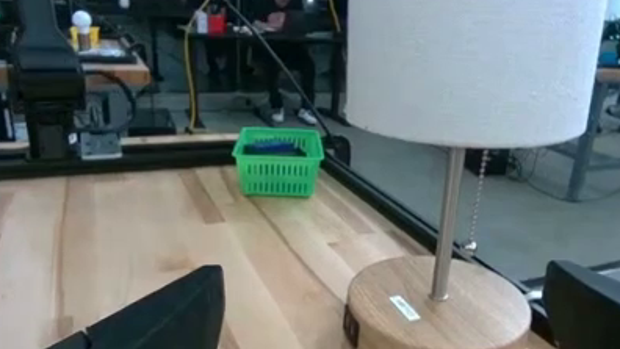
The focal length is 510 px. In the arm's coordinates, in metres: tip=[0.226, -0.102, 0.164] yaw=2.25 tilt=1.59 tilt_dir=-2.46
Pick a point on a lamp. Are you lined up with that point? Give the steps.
Lamp: at (479, 5)
Where the gripper would land if lowered straight down: below the picture
Gap right in the picture: about 0.051 m
Gap up in the picture: about 0.173 m
Picture right, in the arm's axes = (cos(yaw), sin(yaw)) = (cos(2.25), sin(2.25)) = (-0.628, 0.778)
Picture up, in the arm's axes = (-sin(yaw), cos(yaw)) = (-0.778, -0.628)
Move = gap right * picture right + gap up * picture up = 0.051 * (-0.628, 0.778) + 0.173 * (-0.778, -0.628) = (-0.167, -0.069) m
New position = tip + move = (0.226, -0.102) + (-0.167, -0.069) = (0.059, -0.171) m
Distance to move = sqrt((-0.167)^2 + (-0.069)^2) = 0.181 m
Lined up (within 0.02 m)? 0.181 >= 0.02, so no
